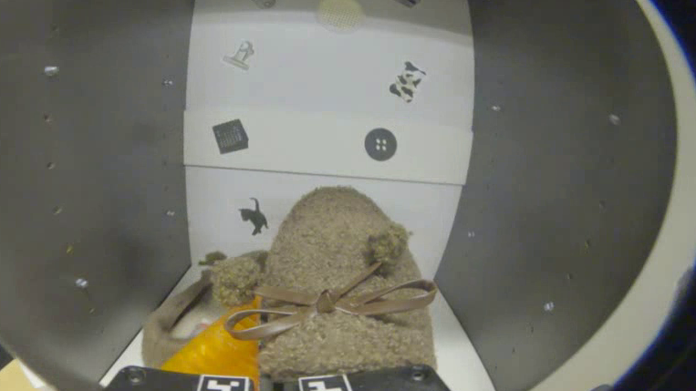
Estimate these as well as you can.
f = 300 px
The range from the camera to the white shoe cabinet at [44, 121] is 9.7 centimetres.
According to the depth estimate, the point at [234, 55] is 28.7 centimetres from the camera.
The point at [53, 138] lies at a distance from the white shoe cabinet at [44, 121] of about 1.5 centimetres.
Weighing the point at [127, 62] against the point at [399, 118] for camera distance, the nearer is the point at [127, 62].
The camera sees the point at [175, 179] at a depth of 29.2 centimetres.
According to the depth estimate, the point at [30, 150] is 9.0 centimetres from the camera.
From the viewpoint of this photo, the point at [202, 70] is 28.5 centimetres away.
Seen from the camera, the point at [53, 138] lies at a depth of 10.8 centimetres.
